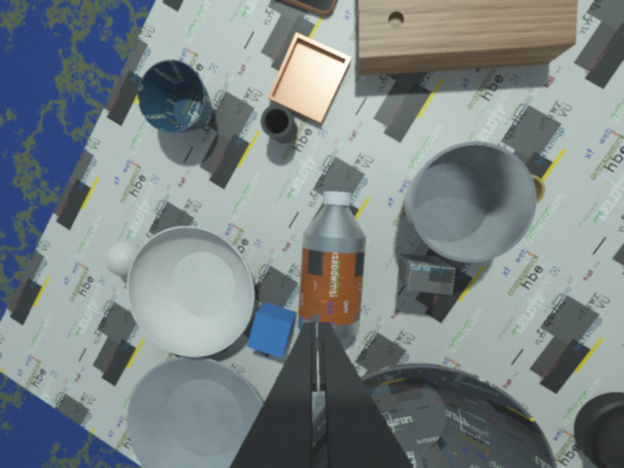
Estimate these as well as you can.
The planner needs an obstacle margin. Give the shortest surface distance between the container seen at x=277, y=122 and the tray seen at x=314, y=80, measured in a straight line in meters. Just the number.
0.007
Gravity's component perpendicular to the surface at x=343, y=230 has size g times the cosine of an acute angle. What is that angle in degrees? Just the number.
41
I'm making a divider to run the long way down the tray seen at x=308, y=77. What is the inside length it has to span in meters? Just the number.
0.070
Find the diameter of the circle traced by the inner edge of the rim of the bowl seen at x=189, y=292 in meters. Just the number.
0.146
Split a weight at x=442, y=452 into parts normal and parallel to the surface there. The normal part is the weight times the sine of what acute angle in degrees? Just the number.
36
